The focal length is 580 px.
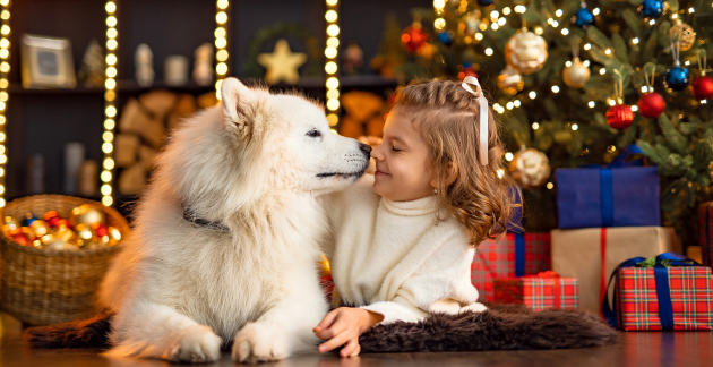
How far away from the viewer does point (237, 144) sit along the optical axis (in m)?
1.52

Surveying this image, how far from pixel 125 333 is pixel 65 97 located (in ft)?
12.8

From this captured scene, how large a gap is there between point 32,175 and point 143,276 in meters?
3.53

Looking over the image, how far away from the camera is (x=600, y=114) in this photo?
271 centimetres

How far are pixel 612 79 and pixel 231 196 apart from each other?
2.01 meters

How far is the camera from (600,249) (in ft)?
8.10

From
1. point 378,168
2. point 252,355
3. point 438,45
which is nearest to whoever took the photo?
point 252,355

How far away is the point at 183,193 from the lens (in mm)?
1514

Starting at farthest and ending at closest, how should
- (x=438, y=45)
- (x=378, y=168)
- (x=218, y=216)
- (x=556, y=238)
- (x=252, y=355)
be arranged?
(x=438, y=45), (x=556, y=238), (x=378, y=168), (x=218, y=216), (x=252, y=355)

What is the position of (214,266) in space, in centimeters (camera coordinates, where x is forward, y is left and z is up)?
(148, 37, -21)

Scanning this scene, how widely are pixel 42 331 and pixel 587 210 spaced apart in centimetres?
215

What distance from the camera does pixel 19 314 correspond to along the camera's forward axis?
105 inches

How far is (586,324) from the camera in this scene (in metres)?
1.67

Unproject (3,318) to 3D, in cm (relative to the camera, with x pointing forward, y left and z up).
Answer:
(318, 195, -75)

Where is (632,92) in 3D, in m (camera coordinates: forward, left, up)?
(2.79, -1.34, 0.44)

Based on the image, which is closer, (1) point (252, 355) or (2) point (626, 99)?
(1) point (252, 355)

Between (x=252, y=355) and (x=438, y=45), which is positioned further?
(x=438, y=45)

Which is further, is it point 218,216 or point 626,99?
point 626,99

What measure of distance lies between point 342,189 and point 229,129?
18.6 inches

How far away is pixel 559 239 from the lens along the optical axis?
255cm

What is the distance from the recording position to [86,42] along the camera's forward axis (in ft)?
15.8

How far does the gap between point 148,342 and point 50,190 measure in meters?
3.85

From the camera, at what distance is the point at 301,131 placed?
1.63m
